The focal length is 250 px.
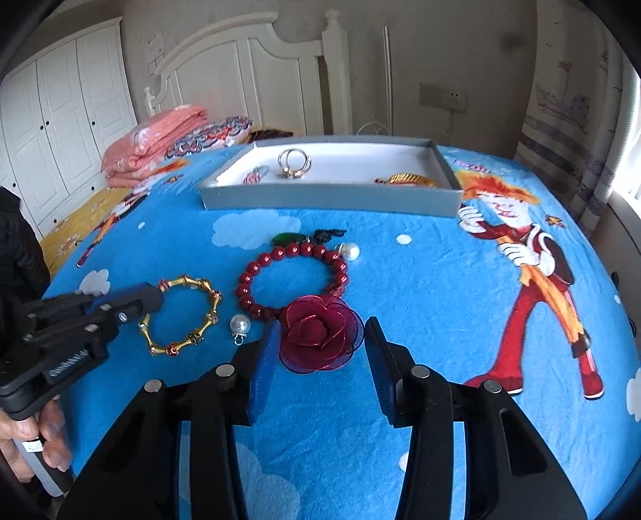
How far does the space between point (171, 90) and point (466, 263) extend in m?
1.767

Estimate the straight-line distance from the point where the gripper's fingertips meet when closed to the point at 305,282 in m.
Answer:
0.057

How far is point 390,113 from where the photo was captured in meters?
0.720

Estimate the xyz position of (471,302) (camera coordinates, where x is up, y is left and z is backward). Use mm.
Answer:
(-27, -106, -151)

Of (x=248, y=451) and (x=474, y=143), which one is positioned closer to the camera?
(x=248, y=451)

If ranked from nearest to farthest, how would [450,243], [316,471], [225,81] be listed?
[316,471], [450,243], [225,81]

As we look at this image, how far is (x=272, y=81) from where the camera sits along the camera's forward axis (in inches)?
32.49

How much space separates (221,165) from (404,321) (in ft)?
1.267

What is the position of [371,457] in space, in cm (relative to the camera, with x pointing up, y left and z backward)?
(-9.6, -2.5, -9.4)

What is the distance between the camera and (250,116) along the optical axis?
994mm

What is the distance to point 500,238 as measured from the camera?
0.194m

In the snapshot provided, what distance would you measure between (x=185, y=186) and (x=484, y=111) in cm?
92.3

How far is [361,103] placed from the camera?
2.612ft

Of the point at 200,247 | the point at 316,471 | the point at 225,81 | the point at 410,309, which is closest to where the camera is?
the point at 316,471

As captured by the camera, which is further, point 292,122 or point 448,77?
point 292,122

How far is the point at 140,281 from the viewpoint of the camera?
0.198 meters

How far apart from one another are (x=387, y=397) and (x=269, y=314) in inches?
3.94

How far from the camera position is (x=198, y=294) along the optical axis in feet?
0.591

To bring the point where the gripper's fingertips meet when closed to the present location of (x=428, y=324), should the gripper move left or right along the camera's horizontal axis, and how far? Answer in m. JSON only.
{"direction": "right", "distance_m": 0.067}

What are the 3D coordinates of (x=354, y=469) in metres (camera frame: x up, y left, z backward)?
(-0.101, -0.016, -0.090)

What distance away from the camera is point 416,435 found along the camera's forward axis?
48mm

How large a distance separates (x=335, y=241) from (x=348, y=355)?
0.111 metres

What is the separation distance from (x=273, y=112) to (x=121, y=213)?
2.825ft

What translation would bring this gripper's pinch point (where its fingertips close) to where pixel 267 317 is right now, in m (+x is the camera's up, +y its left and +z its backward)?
(0.003, 0.036, -0.023)

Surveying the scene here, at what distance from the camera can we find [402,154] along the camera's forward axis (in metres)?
0.329

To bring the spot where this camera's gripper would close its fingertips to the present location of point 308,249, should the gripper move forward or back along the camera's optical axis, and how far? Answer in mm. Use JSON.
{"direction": "forward", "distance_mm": 65}

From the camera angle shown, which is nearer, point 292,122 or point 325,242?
point 325,242
